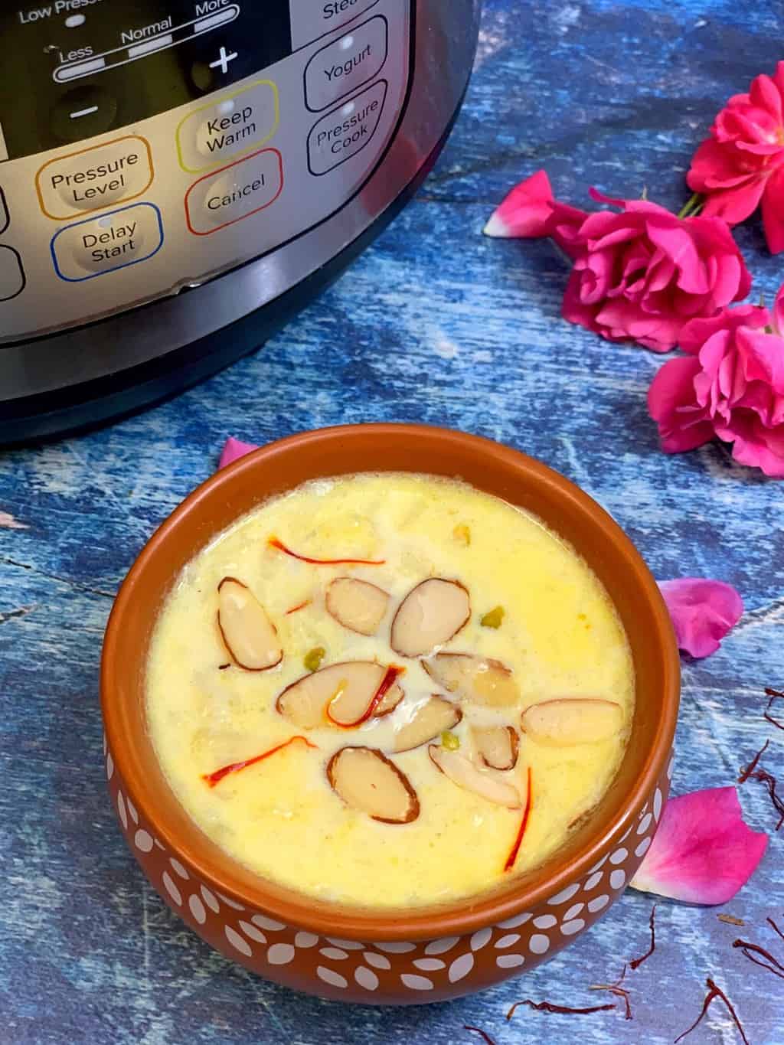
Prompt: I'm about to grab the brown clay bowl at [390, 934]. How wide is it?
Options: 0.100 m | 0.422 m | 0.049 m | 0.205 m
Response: 0.100 m

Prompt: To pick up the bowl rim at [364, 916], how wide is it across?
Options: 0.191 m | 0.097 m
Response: 0.097 m

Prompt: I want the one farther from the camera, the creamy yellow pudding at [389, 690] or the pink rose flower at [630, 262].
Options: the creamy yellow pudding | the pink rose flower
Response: the pink rose flower

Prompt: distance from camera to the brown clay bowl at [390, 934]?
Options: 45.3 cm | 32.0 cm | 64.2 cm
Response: 32.0 cm

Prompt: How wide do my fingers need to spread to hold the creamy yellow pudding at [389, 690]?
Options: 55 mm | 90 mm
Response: 90 mm

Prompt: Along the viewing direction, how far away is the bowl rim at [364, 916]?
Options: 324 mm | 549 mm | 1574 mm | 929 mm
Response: 324 mm

